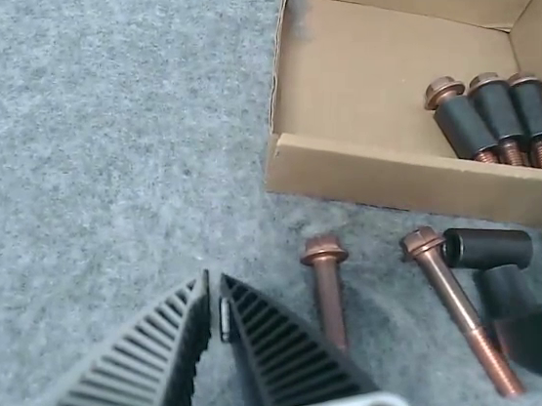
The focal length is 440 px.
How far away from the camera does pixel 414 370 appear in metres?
0.17

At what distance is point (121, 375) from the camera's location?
8.6cm

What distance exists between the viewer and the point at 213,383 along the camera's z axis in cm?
16.4

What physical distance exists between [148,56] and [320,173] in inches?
4.94

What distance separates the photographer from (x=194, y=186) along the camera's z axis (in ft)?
0.67

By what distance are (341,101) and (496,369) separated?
0.14 m

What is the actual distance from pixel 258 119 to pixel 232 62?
43 millimetres

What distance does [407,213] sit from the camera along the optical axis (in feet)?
0.69

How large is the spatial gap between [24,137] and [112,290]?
0.09 m

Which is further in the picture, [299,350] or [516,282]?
[516,282]

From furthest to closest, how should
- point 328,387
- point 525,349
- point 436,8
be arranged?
point 436,8 → point 525,349 → point 328,387

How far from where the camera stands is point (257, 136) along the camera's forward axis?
0.23 meters

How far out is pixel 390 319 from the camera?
0.602 feet

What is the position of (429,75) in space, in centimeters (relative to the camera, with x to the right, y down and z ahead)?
(9.0, -7.3, 25.8)

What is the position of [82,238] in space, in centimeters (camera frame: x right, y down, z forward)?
(-8.1, 1.5, 18.7)

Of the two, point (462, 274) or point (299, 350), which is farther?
point (462, 274)

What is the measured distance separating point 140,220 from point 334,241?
3.38 inches

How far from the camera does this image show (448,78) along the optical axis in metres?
0.23

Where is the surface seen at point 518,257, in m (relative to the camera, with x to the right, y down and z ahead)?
(0.106, 0.023, 0.193)

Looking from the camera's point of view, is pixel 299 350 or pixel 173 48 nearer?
pixel 299 350

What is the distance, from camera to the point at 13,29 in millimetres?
245

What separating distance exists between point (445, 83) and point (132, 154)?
163mm

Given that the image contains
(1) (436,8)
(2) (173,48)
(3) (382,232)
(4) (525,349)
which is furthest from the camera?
(1) (436,8)
